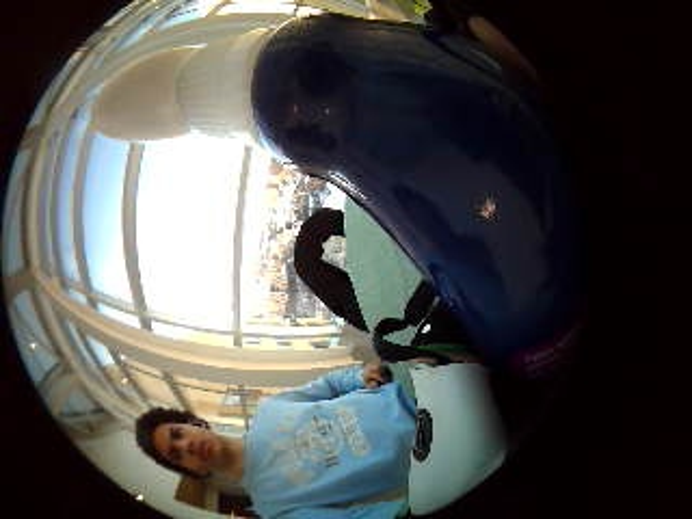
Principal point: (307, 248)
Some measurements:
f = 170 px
Question: What distance is there between the spot at pixel column 249, row 331 and the spot at pixel column 305, row 336 in millimeters? Digits only.
Answer: 643

Question: How far from the camera would you say the spot at pixel column 329, row 247 is in millimeters? Digits only.
Answer: 862

Question: What is the distance between the camera and the spot at pixel column 204, row 377 in millimeters? Digits only.
Answer: 1069

Question: How far from the camera would you say the spot at pixel column 305, row 336 is in millimeters? Digits only.
Answer: 1808

Question: Which sits further from the lens, the spot at pixel column 238, row 249 or the spot at pixel column 318, row 396?
Answer: spot at pixel column 238, row 249

Question: How far into the scene is the spot at pixel column 228, row 370, counting from the camera in millimeters? Digits only.
Answer: 1120

